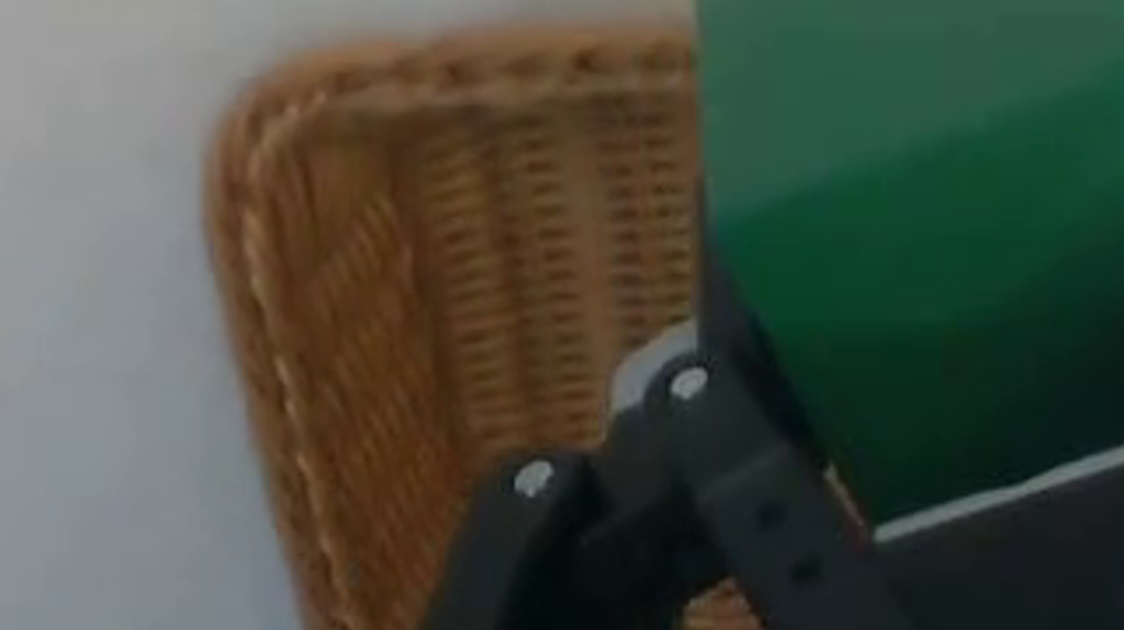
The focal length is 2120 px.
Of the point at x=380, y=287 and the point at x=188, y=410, the point at x=380, y=287 is higher.
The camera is 432mm above the tabletop.
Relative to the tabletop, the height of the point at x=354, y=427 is 46mm.
